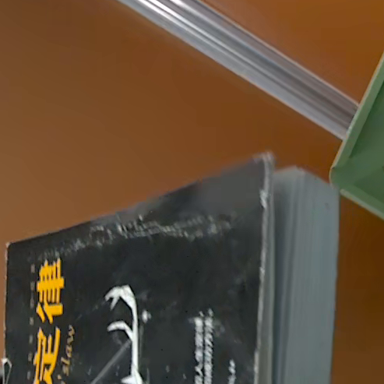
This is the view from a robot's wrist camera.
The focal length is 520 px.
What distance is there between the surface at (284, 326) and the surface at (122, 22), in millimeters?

724 mm.

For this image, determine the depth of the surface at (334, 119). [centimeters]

79.8 cm.

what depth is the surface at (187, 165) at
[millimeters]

783 mm.

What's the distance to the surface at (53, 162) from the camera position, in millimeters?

775 mm.

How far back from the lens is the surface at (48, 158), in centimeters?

77.6 cm.

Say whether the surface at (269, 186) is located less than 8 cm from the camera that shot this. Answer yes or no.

No.

